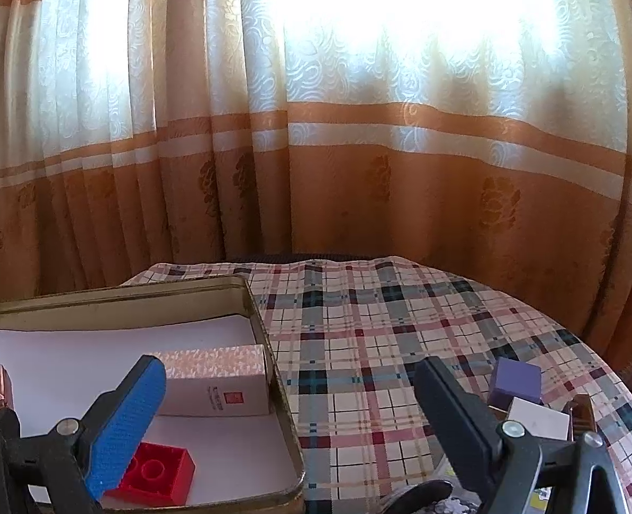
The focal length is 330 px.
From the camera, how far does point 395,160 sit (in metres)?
0.425

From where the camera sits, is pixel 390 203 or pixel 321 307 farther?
pixel 390 203

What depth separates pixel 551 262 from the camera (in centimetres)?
42.3

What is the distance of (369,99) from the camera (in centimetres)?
46.4

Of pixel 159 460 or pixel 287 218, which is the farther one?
pixel 287 218

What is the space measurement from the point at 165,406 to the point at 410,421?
16.0 cm

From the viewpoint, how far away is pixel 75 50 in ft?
1.944

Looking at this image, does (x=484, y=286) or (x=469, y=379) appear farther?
(x=484, y=286)

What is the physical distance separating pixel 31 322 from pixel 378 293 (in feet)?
1.174

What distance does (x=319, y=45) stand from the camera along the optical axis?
1.337 feet

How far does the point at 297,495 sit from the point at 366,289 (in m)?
0.244

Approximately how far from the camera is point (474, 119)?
0.401 m

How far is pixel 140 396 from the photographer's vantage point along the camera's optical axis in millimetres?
83

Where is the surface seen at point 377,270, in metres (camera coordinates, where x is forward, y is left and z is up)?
(0.368, -0.070, -0.015)

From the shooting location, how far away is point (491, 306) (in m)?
0.296

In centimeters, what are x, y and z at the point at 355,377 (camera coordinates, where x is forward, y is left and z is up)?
(23.4, -3.1, -9.0)

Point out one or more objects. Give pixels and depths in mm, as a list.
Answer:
- pink box (217, 382): 168 mm
- tin (275, 383): 170 mm

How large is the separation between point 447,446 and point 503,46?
0.449 meters
